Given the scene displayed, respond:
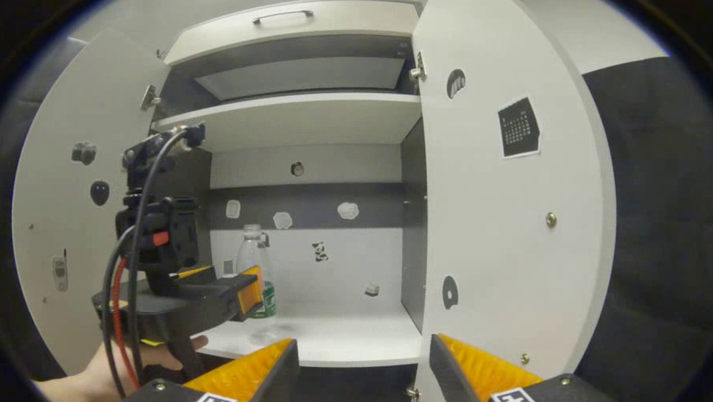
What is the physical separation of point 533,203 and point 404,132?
444 millimetres

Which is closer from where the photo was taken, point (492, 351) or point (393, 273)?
point (492, 351)

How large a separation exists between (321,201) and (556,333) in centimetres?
57.7

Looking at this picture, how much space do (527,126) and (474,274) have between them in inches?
6.14

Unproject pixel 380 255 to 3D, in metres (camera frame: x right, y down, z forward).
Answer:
(0.060, 0.154, 0.621)

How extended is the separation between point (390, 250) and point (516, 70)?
0.553 metres

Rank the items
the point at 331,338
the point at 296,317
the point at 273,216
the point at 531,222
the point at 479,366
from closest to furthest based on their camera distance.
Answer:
the point at 479,366
the point at 531,222
the point at 331,338
the point at 296,317
the point at 273,216

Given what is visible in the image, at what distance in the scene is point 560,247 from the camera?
0.349ft

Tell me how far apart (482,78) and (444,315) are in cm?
29.9

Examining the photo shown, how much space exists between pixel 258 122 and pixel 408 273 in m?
0.489

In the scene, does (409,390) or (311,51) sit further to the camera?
(311,51)

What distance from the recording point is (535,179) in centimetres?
13.3

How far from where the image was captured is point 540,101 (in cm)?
11.7

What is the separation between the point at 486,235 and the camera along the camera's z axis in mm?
198

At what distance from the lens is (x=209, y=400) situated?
5.1cm

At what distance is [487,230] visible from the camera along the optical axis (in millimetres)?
195

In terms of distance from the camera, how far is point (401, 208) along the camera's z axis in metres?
0.632

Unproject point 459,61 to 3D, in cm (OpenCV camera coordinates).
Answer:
(11.0, -18.0, 22.4)

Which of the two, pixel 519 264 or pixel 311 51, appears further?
pixel 311 51

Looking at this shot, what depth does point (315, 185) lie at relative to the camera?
628 millimetres

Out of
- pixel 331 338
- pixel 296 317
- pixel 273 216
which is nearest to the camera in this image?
pixel 331 338

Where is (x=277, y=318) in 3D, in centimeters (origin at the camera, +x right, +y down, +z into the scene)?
(-18.2, 29.1, 49.1)

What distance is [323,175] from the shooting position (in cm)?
63.1
